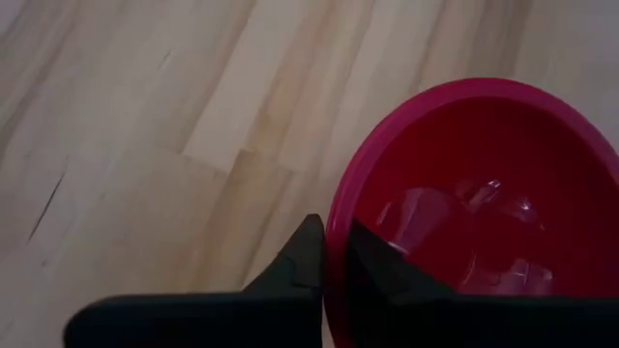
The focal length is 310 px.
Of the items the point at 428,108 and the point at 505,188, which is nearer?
the point at 428,108

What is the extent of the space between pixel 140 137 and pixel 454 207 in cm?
13.7

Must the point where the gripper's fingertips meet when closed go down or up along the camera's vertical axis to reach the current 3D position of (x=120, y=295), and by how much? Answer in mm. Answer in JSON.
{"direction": "down", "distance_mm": 30}

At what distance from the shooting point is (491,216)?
12.9 centimetres

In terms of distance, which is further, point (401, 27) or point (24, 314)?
point (401, 27)

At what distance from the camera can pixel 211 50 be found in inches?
5.78

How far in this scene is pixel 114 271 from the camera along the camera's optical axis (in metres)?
0.126

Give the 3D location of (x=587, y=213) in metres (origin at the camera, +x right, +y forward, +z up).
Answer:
(0.105, 0.118, -0.014)

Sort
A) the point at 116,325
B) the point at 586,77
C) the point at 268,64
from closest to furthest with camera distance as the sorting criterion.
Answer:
1. the point at 116,325
2. the point at 268,64
3. the point at 586,77

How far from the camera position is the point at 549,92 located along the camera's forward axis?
170 mm

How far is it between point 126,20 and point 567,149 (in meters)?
0.193

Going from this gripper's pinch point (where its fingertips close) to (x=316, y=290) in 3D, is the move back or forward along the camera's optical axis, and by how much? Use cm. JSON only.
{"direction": "back", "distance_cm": 5.1}

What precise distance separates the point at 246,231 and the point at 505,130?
11.1cm

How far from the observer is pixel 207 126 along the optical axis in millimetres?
141

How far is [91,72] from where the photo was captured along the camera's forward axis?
5.40 inches

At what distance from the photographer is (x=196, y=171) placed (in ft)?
0.449

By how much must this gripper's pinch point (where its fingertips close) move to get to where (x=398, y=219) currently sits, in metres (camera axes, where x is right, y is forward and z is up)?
(0.024, 0.014, 0.002)

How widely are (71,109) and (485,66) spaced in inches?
7.95

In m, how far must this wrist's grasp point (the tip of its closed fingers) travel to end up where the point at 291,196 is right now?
0.038

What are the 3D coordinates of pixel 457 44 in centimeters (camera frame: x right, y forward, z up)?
(7.8, 16.7, 7.1)

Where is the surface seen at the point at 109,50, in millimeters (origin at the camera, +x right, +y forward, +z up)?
(-91, 140, 57)

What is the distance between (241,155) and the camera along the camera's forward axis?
141 millimetres

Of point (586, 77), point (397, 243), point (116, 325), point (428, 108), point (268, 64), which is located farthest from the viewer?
point (586, 77)

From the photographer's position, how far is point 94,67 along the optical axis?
0.452 feet

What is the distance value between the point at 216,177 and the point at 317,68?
0.071 m

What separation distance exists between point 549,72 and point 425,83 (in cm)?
7.6

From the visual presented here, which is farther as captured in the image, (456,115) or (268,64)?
(268,64)
